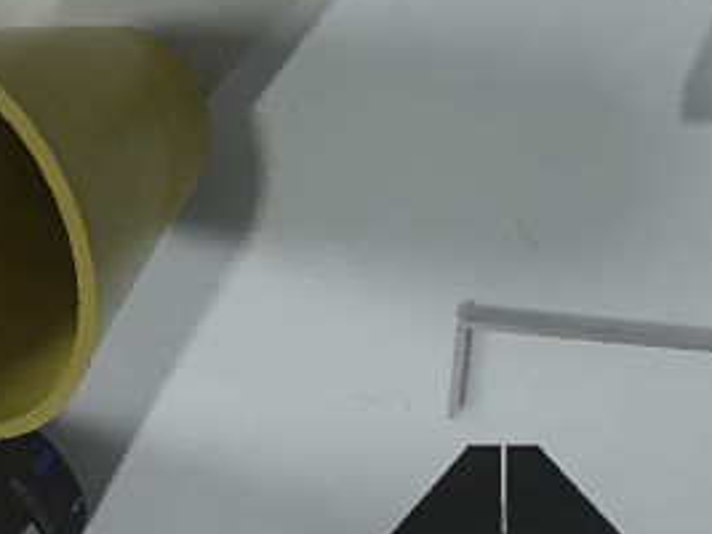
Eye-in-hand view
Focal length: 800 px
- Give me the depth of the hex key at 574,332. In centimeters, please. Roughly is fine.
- About 19 centimeters
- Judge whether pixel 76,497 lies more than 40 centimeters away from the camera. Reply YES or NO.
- NO
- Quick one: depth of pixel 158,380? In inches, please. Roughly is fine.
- About 9 inches
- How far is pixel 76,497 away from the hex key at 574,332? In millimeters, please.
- About 162 millimeters
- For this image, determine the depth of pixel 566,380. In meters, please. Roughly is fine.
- About 0.20 meters
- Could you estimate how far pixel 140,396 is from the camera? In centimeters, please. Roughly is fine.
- About 23 centimeters
